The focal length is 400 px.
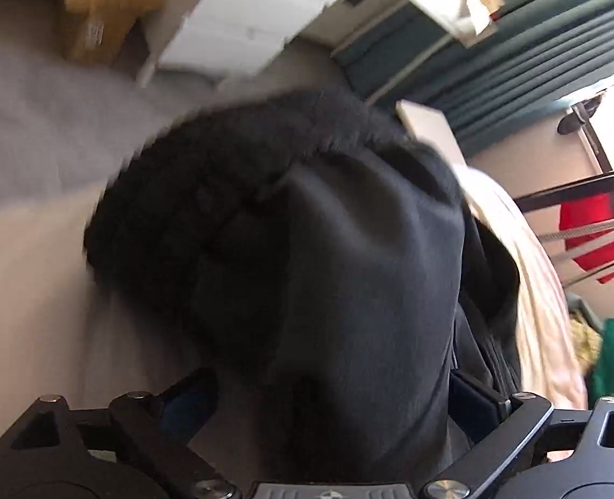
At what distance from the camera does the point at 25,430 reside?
0.072 metres

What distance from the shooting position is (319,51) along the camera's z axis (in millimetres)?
1853

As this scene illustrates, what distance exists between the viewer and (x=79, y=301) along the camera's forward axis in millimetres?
173

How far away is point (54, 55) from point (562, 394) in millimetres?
1404

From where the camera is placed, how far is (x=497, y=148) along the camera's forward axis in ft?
5.511

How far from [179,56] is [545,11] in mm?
1518

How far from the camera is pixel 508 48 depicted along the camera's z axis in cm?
146.1

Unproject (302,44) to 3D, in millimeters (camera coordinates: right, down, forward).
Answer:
(-31, -987, 1767)

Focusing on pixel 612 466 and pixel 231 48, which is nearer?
pixel 612 466

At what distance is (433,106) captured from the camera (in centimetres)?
174.6

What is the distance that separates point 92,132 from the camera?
885 millimetres

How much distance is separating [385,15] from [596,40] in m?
0.989

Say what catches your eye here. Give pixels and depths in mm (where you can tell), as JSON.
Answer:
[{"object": "cardboard box", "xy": [104, 2], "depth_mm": 759}, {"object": "jeans", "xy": [355, 268]}, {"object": "white dresser", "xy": [274, 5], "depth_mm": 904}, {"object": "black knitted garment", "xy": [199, 182]}]

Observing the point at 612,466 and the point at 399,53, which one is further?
the point at 399,53

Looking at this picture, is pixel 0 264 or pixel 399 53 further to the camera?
pixel 399 53

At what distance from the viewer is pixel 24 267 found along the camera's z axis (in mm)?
161

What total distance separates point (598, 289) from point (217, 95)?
1.775 meters

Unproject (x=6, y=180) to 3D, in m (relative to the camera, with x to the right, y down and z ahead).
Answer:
(-0.660, -0.163, 0.694)
